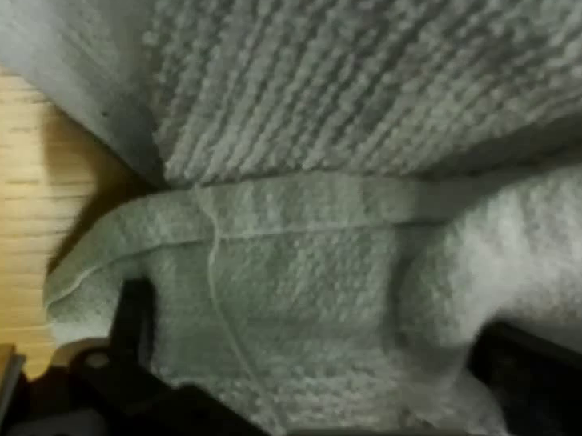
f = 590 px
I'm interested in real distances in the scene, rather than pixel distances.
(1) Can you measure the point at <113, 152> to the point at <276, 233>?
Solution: Roughly 5.3 centimetres.
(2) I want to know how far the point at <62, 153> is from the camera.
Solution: Close to 15.5 centimetres.
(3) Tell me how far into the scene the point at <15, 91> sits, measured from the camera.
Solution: Depth: 14.5 centimetres.
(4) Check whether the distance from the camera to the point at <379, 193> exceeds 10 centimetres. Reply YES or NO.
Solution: YES
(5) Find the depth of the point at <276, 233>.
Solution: Close to 14.5 centimetres.
